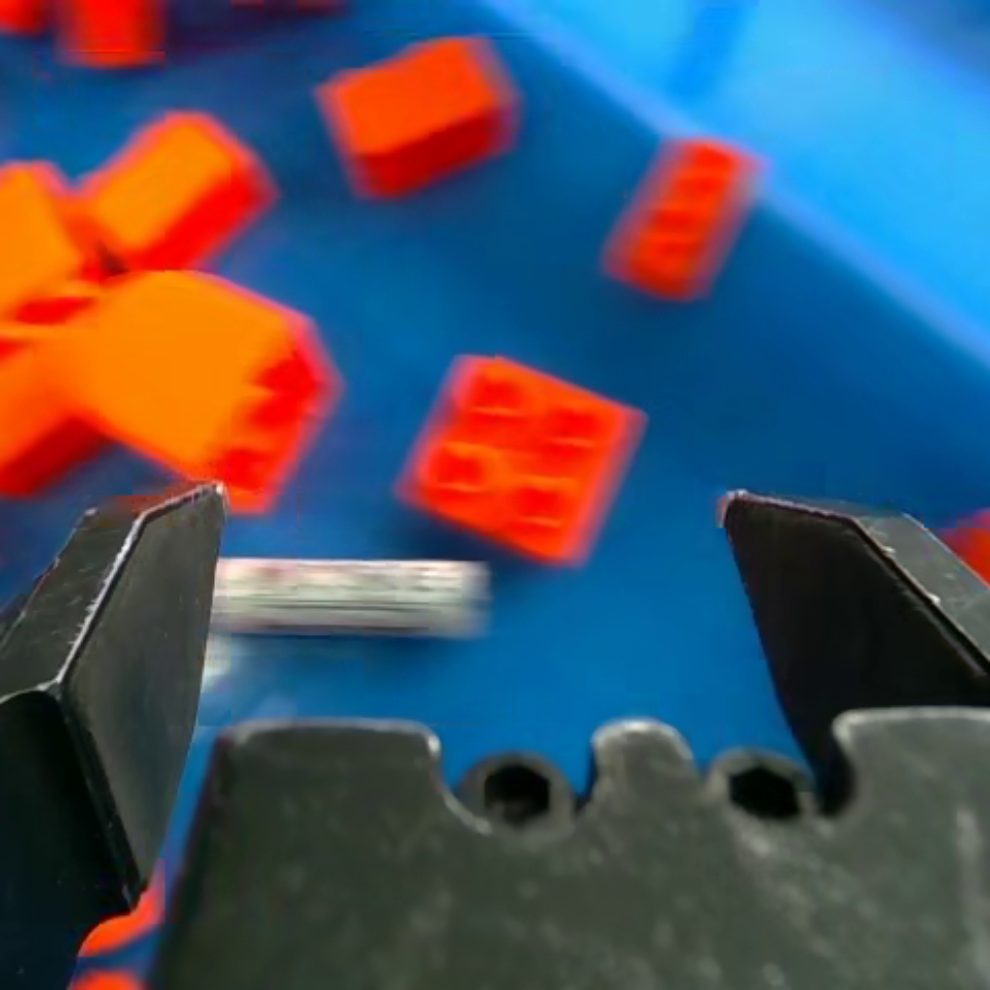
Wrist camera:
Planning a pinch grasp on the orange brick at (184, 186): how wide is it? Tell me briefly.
Just about 3.3 cm.
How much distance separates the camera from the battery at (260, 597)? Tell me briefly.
About 13.5 cm from the camera.
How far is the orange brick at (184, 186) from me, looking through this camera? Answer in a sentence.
It's about 15.7 cm away.
